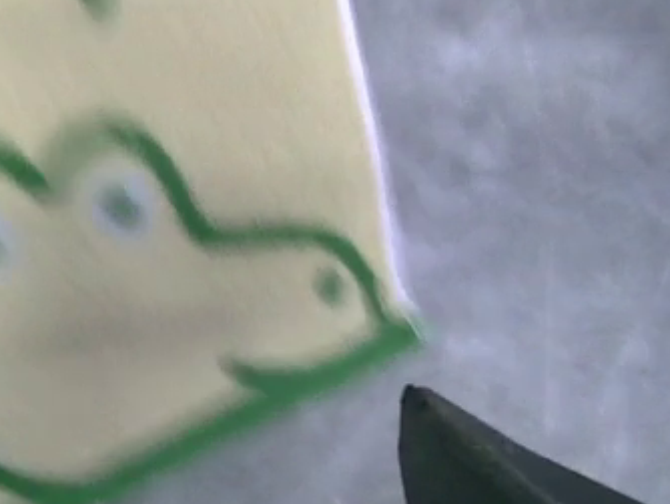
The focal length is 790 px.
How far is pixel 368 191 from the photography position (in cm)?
29.4

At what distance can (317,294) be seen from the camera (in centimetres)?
28.7

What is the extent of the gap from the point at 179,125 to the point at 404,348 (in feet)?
0.411

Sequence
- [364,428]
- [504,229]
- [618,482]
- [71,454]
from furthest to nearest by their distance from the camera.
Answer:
[618,482]
[504,229]
[364,428]
[71,454]

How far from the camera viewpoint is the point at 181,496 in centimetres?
26.6

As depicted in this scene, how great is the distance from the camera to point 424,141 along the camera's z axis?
0.306 meters

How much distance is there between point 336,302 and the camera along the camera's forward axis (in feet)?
0.958

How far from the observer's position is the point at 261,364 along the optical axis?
0.277m

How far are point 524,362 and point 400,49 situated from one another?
0.145m

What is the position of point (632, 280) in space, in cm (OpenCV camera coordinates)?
(13.4, 1.4, 38.1)

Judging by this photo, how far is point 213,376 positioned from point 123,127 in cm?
9.0

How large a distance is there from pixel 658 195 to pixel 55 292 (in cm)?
27.9

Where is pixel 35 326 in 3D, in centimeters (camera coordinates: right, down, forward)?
(-9.2, 2.3, 23.1)

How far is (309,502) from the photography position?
0.297 meters

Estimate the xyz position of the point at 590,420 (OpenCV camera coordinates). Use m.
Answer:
(0.117, 0.079, 0.379)

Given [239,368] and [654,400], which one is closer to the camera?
[239,368]

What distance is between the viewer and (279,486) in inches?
11.35

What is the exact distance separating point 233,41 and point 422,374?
0.487 feet

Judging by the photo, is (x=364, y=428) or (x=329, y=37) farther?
(x=364, y=428)

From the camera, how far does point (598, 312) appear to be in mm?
371

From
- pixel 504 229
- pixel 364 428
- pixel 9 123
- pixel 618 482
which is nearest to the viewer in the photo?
pixel 9 123

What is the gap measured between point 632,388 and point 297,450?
0.184 m

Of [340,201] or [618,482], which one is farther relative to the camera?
[618,482]
